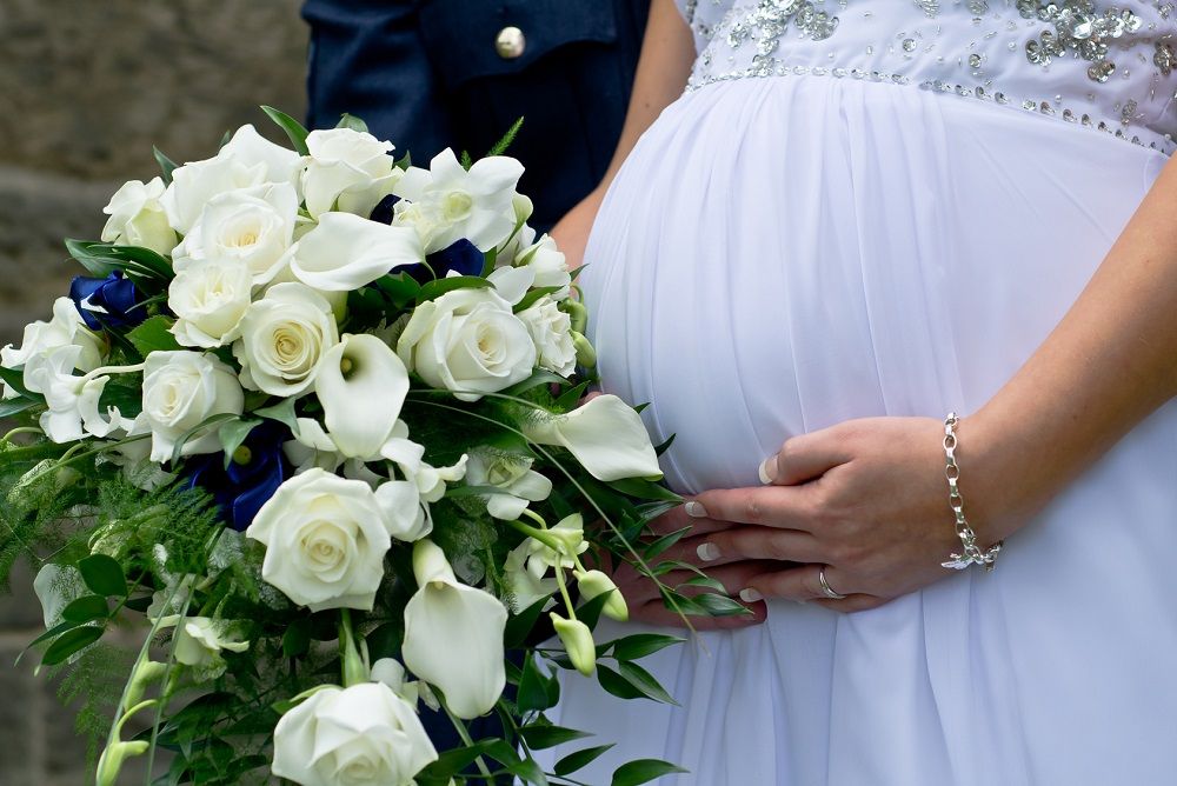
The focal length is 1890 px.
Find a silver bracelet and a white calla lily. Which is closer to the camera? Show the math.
Silver bracelet: at (958, 510), depth: about 80.5 cm
White calla lily: at (454, 634), depth: about 72.8 cm
Compare the depths: 72.8 < 80.5
Closer to the camera: white calla lily
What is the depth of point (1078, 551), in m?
0.820
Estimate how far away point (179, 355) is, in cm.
75.3
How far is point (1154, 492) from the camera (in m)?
0.828
